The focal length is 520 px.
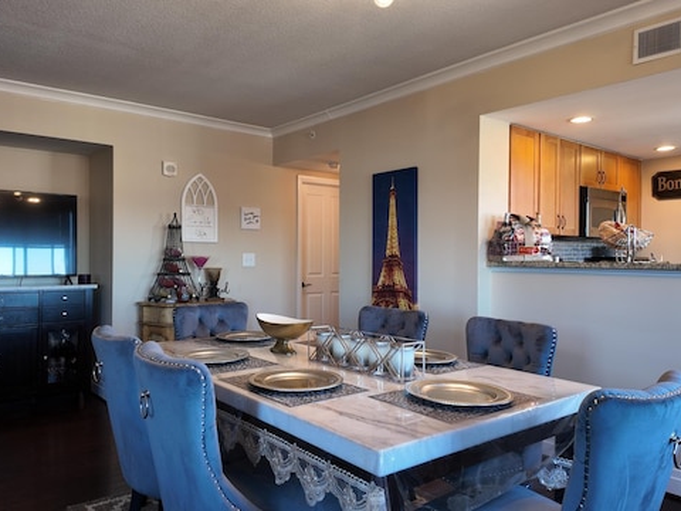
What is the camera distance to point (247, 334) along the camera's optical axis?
2.71 meters

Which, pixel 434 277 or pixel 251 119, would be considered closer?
pixel 434 277

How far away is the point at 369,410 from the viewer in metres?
1.44

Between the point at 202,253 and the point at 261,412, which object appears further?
the point at 202,253

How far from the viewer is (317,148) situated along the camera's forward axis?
4.74 meters

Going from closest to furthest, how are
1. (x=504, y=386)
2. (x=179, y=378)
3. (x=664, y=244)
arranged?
1. (x=179, y=378)
2. (x=504, y=386)
3. (x=664, y=244)

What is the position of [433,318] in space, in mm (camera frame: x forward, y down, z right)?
(3756, 451, 659)

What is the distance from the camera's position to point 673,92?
121 inches

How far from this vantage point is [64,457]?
305 cm

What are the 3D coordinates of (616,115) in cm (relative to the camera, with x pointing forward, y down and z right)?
(358, -93, 183)

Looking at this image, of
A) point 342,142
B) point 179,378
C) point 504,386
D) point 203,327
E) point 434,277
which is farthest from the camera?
point 342,142

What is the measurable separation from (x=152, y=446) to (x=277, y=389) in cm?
41

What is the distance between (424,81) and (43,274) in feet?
11.1

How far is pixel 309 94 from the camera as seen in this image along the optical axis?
4071 millimetres

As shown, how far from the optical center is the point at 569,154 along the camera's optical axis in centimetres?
428

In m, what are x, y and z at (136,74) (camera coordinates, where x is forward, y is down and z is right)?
(3.57, -1.27, -1.43)

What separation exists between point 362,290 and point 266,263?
131 cm

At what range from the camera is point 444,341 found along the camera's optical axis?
12.1ft

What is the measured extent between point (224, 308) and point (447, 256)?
1.57m

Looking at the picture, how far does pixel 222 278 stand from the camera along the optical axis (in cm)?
489

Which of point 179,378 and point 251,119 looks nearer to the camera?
point 179,378

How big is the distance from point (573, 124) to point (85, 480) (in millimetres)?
3842

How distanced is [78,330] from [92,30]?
7.96 ft
